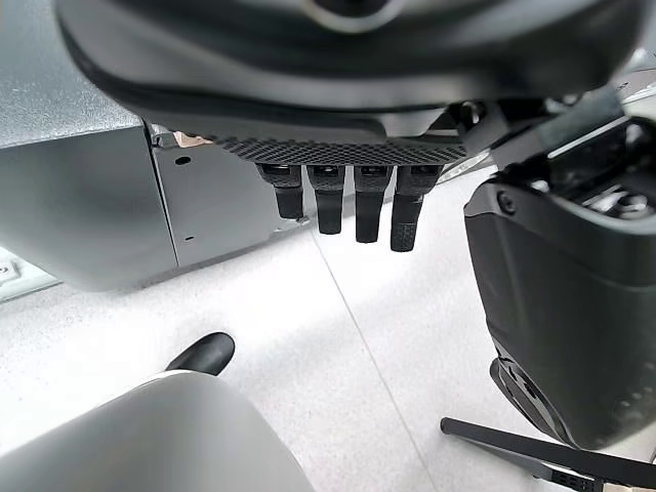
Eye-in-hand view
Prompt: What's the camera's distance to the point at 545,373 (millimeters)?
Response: Its depth is about 86 millimeters.

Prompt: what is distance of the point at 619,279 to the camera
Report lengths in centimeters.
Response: The depth is 6.2 centimeters.

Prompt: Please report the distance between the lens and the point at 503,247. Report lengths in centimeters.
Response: The point at 503,247 sits about 8.1 centimeters away.

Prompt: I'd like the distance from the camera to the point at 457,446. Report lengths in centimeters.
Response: It's 71.1 centimeters away.

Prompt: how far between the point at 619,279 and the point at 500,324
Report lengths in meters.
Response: They're about 0.037 meters apart.

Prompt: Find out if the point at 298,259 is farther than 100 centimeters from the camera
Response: no

